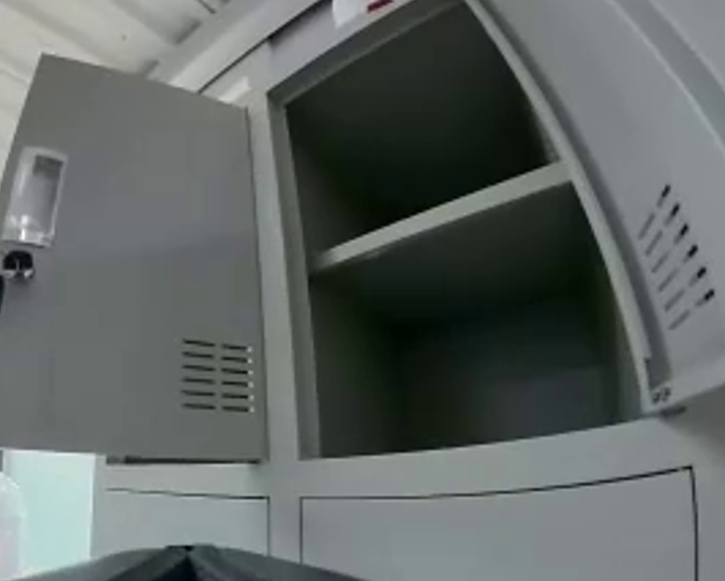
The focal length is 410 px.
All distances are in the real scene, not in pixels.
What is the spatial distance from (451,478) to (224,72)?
1.49m

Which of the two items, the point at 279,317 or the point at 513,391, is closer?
the point at 279,317

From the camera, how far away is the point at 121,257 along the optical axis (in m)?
0.29

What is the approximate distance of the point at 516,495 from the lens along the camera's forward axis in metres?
0.25

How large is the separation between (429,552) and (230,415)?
183 mm

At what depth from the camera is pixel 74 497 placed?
144.6cm

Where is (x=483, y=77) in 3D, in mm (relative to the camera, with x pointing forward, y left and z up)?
(511, -158, 253)

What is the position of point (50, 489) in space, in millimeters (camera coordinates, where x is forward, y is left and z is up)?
(1552, 1553, -1052)

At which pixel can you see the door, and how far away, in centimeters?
[134, 290], 29.5 centimeters

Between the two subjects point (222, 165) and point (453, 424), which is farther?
point (453, 424)

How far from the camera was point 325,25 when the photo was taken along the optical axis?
1.20 m

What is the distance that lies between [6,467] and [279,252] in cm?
282.6

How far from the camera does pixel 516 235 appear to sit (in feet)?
1.41

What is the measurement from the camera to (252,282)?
1.272 ft

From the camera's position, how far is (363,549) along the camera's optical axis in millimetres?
269

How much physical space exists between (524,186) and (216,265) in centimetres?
27.7

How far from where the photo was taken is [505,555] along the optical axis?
0.23 m
